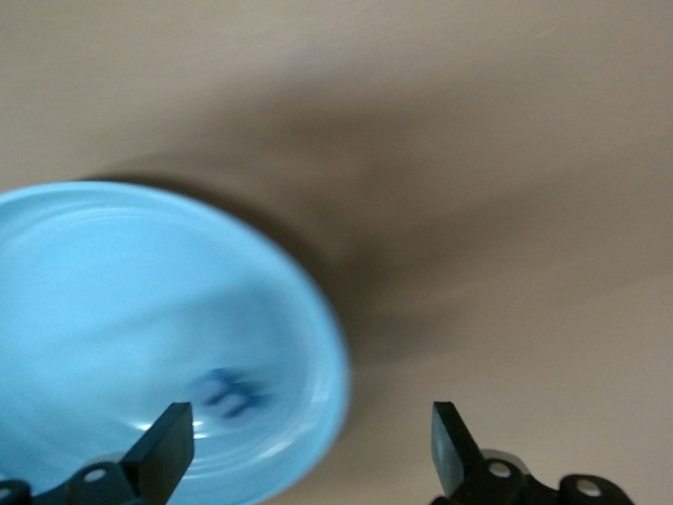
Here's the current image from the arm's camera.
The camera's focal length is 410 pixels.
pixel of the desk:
(473, 137)
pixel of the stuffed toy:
no stuffed toy visible
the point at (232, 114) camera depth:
165 millimeters
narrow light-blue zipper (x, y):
can't see any narrow light-blue zipper
